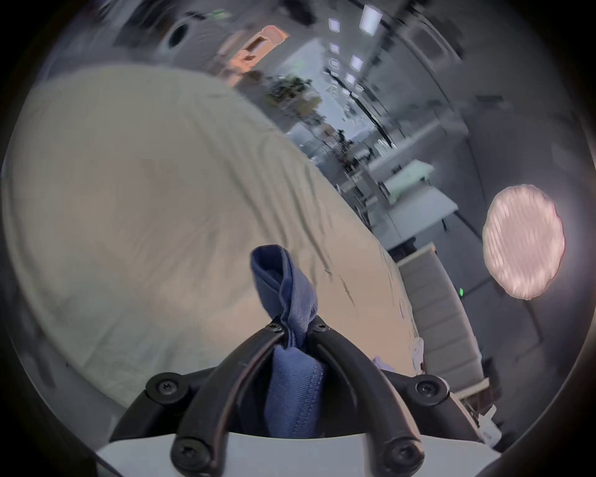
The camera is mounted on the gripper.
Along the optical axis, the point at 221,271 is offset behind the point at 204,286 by 3.4cm.
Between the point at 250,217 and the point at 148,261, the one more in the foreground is the point at 148,261.
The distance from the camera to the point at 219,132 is 47.3cm.
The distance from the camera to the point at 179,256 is 21.5cm.
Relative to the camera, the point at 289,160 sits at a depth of 79.3cm.
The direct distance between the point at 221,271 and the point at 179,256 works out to 7.0cm.
